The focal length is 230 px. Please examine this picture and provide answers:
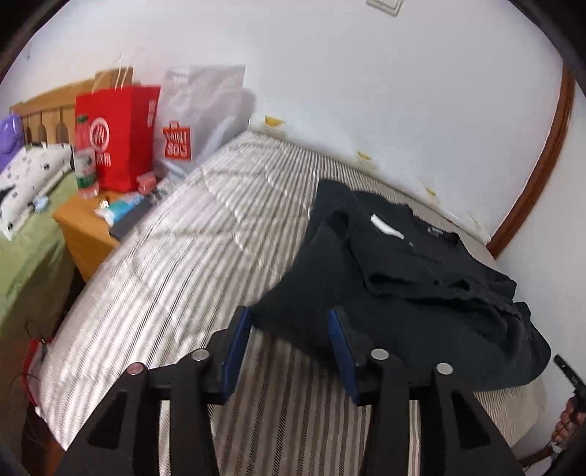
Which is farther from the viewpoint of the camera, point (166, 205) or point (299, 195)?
point (299, 195)

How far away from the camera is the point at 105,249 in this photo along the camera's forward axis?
34.3 centimetres

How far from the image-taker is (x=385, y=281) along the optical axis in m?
0.17

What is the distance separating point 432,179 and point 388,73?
13.51 inches

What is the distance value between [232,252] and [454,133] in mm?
684

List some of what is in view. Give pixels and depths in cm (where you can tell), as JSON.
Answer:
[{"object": "grey shopping bag", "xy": [197, 121], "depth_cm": 41.9}, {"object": "striped mattress", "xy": [205, 256], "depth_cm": 19.7}, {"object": "red paper bag", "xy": [117, 135], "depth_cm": 34.7}, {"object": "green bottle", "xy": [84, 154]}, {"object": "wooden bedside table", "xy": [91, 230]}]

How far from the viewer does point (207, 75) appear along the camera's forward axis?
0.36 m

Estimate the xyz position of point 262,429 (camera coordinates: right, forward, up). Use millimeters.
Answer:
(-18, 108, -112)

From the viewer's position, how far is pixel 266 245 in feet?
0.77

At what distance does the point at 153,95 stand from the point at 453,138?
81.6 cm

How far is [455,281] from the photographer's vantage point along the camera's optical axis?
19.8 centimetres

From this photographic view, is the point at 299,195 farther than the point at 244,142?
No

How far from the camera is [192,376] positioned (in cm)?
6.1

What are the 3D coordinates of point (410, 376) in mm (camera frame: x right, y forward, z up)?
(42, 62, -44)

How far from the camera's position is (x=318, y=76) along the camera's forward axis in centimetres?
43.4

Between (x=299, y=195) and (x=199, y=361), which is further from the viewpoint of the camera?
(x=299, y=195)

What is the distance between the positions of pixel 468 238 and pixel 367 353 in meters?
0.76

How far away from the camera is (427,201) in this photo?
0.55 meters
